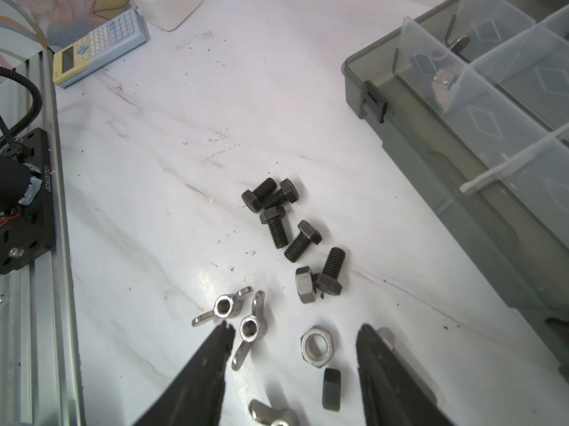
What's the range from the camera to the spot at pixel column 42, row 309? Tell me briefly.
The depth of the spot at pixel column 42, row 309 is 0.271m.

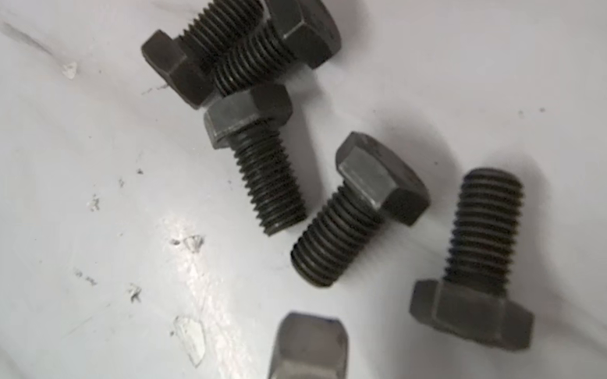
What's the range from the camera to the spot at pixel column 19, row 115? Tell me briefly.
The depth of the spot at pixel column 19, row 115 is 0.181m.

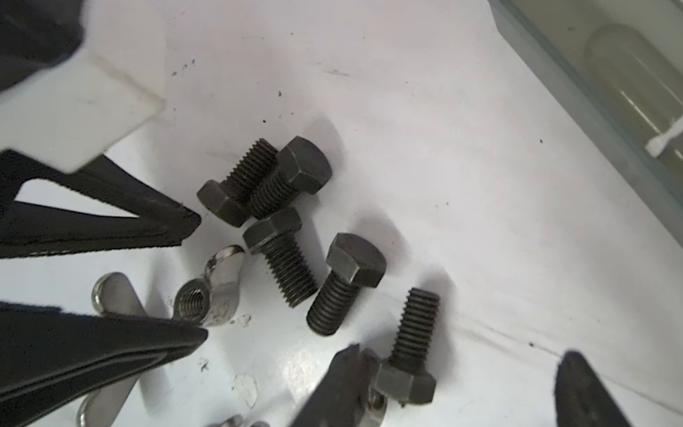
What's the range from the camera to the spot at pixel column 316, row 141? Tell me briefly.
The depth of the spot at pixel column 316, row 141 is 0.221m.

